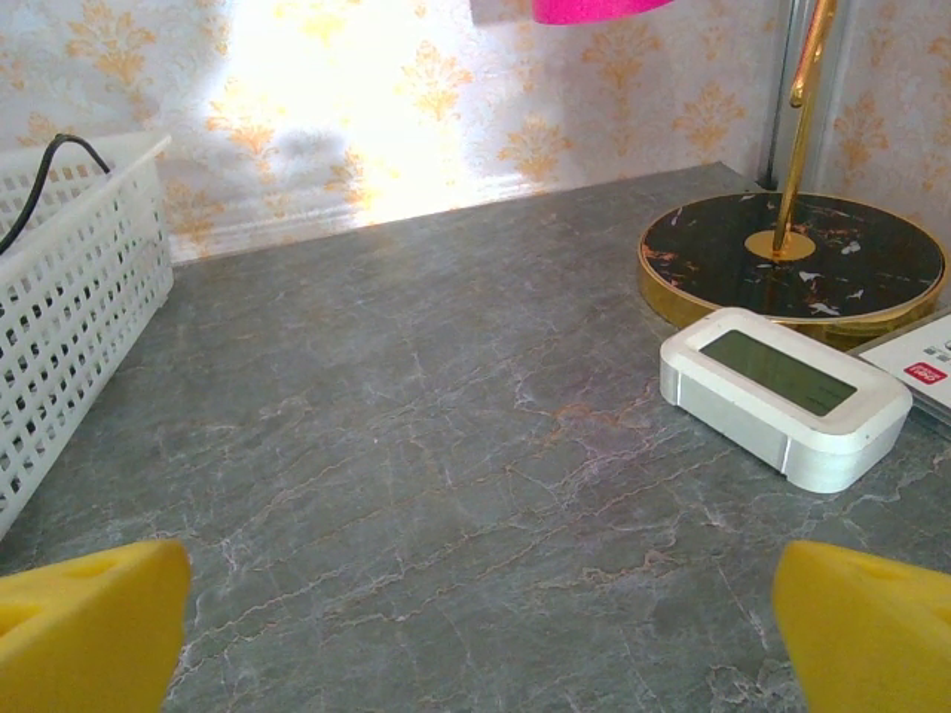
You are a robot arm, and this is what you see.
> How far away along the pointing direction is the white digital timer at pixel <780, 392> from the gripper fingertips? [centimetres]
12.8 centimetres.
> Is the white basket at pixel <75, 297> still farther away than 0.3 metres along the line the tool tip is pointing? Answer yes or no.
No.
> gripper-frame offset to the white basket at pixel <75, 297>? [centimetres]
20.5 centimetres left; 3.0 centimetres down; 20.3 centimetres forward.
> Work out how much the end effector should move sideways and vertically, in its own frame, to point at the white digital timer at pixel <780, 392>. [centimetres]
11.7 centimetres right; 4.1 centimetres down.
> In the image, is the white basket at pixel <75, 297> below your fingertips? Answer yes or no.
No.
